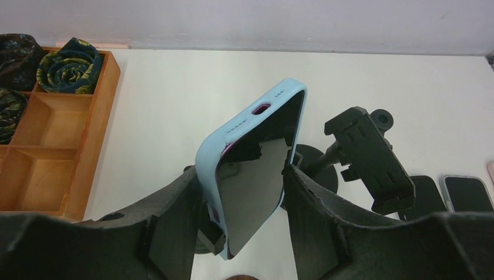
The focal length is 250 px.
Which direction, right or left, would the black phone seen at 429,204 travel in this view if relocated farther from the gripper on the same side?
right
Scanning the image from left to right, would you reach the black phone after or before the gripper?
after
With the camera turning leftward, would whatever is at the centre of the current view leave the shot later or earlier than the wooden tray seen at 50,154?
earlier
